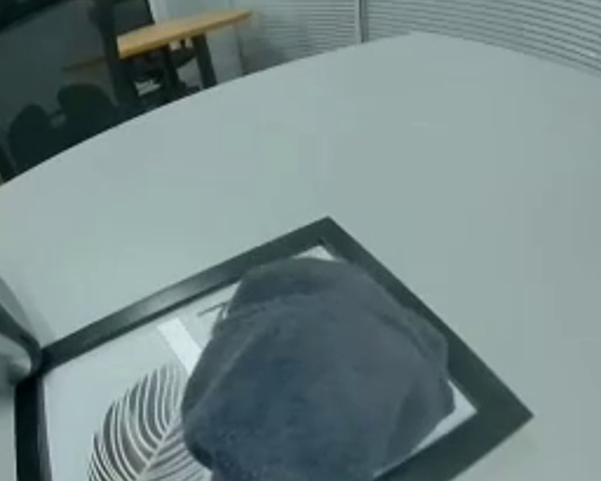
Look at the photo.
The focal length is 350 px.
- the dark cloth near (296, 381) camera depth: 8.6 cm
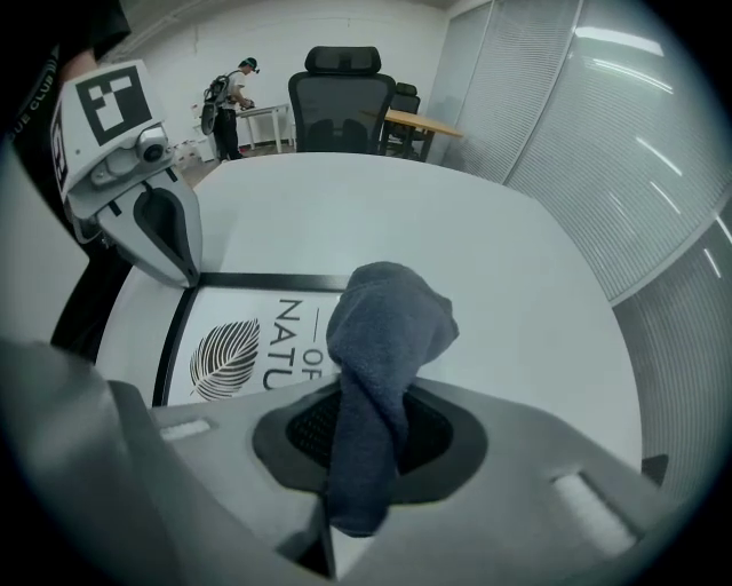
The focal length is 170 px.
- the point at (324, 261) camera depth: 17.0 cm
